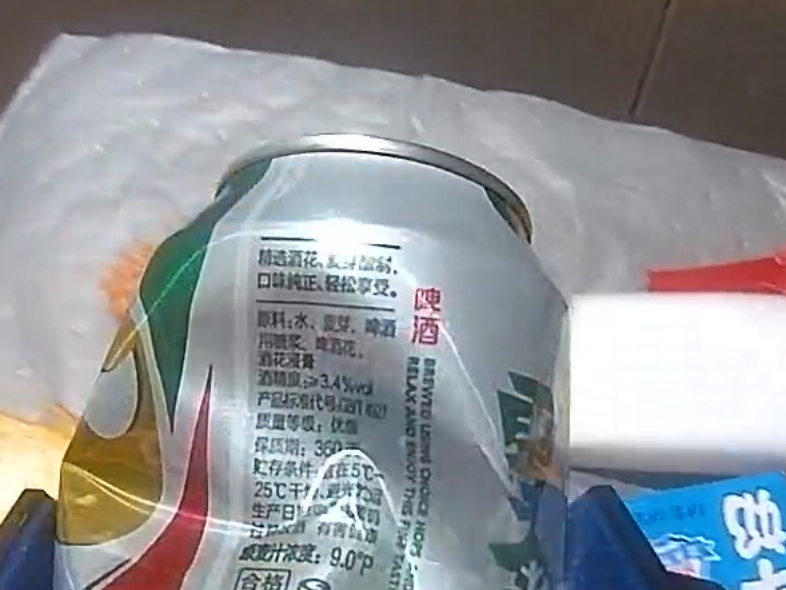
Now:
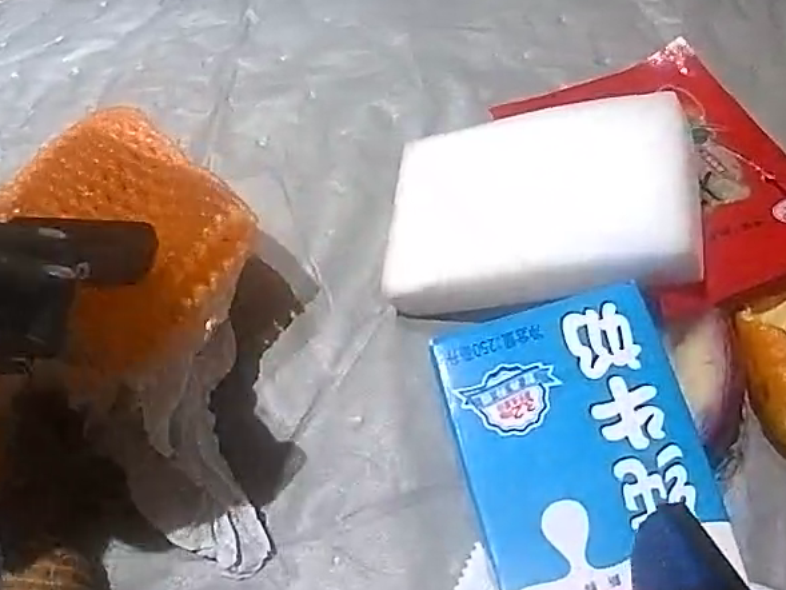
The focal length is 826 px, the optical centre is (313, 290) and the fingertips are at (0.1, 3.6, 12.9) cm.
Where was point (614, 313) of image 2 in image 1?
[767, 499]
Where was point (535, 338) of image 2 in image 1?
[701, 514]
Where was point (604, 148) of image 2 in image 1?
[774, 346]
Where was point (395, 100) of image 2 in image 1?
[557, 246]
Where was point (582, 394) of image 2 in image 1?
[735, 570]
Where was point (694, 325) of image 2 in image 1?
out of view
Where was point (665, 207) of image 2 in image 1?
out of view
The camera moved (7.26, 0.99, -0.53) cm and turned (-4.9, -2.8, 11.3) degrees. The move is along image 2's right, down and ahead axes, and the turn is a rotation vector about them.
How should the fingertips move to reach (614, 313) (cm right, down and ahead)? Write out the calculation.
Same point in image 1: (767, 499)
Lens distortion: too large to triangulate
Estimated depth ≈ 22.0 cm
Right of the camera ≈ 8.4 cm
Down from the camera ≈ 0.6 cm
From the fingertips = (right, down, depth) - fingertips = (8.4, 0.6, 22.0) - (0.1, 3.6, 12.9) = (8.3, -3.0, 9.1) cm
Between the fingers? no
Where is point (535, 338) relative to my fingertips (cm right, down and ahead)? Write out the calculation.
Same point in image 1: (701, 514)
Lens distortion: too large to triangulate
Estimated depth ≈ 22.2 cm
Right of the camera = (x - centre x) * depth / focal length = (535 - 313) * 22.2 / 826 = 6.0 cm
Down from the camera = (y - centre y) * depth / focal length = (338 - 290) * 22.2 / 826 = 1.3 cm
From the fingertips = (right, down, depth) - fingertips = (6.0, 1.3, 22.2) - (0.1, 3.6, 12.9) = (5.9, -2.3, 9.3) cm
Between the fingers? no
